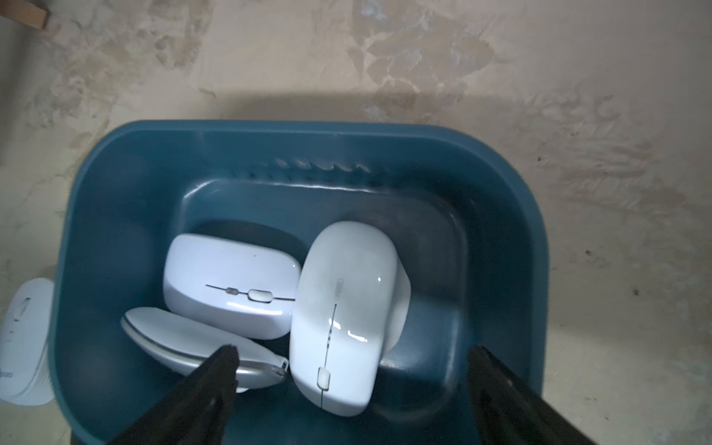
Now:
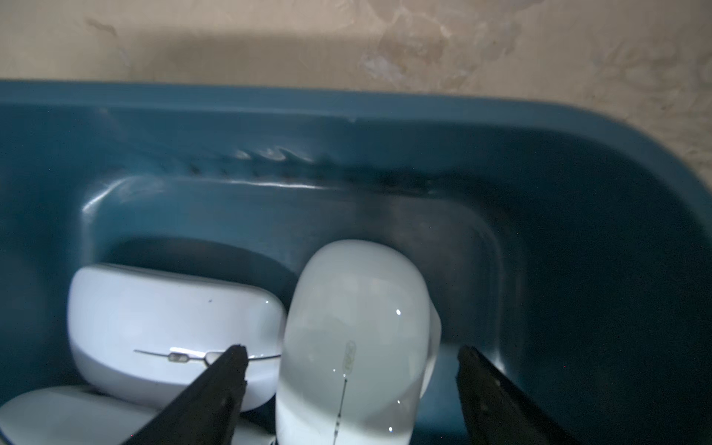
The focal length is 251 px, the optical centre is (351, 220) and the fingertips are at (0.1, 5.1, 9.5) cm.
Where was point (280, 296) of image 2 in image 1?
[299, 259]
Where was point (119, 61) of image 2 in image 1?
[214, 111]
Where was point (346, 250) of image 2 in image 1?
[342, 225]
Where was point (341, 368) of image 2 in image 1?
[333, 298]
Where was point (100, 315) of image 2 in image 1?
[187, 263]
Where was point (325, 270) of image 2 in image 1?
[327, 236]
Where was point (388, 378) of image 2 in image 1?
[364, 305]
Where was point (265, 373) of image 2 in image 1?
[285, 310]
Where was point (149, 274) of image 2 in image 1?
[219, 239]
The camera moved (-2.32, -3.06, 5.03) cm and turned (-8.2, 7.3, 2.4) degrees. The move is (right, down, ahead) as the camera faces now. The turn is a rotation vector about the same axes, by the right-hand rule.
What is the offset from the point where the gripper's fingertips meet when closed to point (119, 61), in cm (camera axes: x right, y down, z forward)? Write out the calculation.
In image 1: (214, 111)
Lens distortion: small, but non-square pixels can throw off triangulation
Estimated depth ~ 13.1 cm
Right of the camera ~ -12.2 cm
Down from the camera ~ -7.8 cm
From the fingertips = (right, down, depth) - fingertips = (-12.2, -7.8, 13.1) - (0.1, 5.1, 9.5) = (-12.3, -12.9, 3.6) cm
Is that point where the fingertips would close? no
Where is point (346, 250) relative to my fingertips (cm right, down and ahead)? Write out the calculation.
In image 1: (342, 225)
Lens distortion: small
Without the rotation = (342, 225) rotated by (8.2, -7.3, -2.4) degrees = (309, 190)
Disparity in y = 190 - 250 = -60 px
Pixels from centre = 190 - 220 = -30 px
Depth = (focal length * move down - pixels from centre * move ahead) / disparity = (251 * (-3.06) - (-30) * 5.03) / (-60) = (-768.06 - (-150.9)) / (-60) = -617.16 / (-60) = 10.3 cm
Right of the camera = (x - centre x) * depth / focal length = (346 - 351) * 10.3 / 251 = -0.2 cm
Down from the camera = (y - centre y) * depth / focal length = (250 - 220) * 10.3 / 251 = 1.2 cm
From the fingertips = (right, down, depth) - fingertips = (-0.2, 1.2, 10.3) - (0.1, 5.1, 9.5) = (-0.3, -3.9, 0.8) cm
Is that point where the fingertips would close? no
